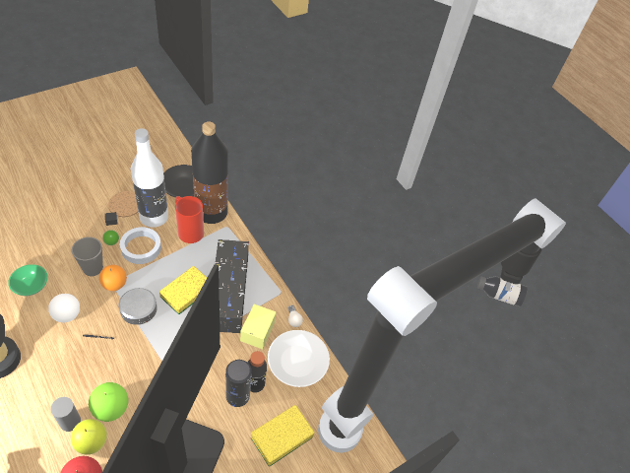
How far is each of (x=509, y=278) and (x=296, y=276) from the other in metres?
1.317

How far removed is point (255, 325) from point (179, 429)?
37.2cm

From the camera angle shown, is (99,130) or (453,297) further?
(453,297)

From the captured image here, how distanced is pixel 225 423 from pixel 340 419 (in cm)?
26.7

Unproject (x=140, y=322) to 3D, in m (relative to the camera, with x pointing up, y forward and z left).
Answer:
(-0.201, 1.414, 0.408)

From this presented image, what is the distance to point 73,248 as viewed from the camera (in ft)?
4.721

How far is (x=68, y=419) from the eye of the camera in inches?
47.90

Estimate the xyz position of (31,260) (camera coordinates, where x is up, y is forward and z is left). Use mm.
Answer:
(-60, 1499, 702)

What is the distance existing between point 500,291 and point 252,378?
0.619m

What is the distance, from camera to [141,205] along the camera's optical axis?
154.0 centimetres

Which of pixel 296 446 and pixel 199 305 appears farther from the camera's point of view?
pixel 296 446

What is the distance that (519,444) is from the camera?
7.351 ft

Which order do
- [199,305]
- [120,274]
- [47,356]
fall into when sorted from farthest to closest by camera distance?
[120,274] > [47,356] > [199,305]

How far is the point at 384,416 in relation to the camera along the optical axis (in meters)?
2.249

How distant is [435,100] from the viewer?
2.522m

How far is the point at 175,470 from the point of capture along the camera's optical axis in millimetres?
1151

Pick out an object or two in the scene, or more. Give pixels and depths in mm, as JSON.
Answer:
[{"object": "cup", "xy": [89, 251], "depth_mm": 1492}, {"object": "bowl", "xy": [179, 180], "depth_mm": 1705}, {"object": "can", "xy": [138, 305], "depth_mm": 1415}, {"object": "bottle", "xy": [149, 183], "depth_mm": 1470}]

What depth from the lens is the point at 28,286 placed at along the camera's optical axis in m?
1.450
